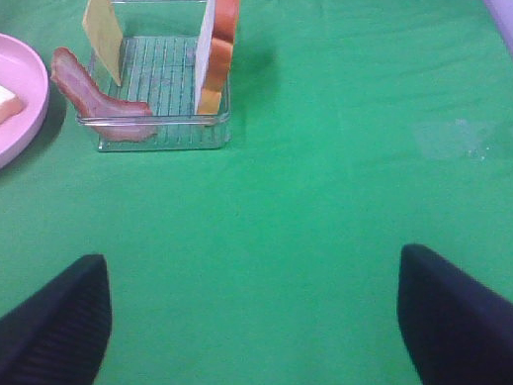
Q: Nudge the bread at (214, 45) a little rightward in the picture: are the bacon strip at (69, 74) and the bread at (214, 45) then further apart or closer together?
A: further apart
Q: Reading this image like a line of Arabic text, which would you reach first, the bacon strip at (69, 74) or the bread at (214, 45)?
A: the bread
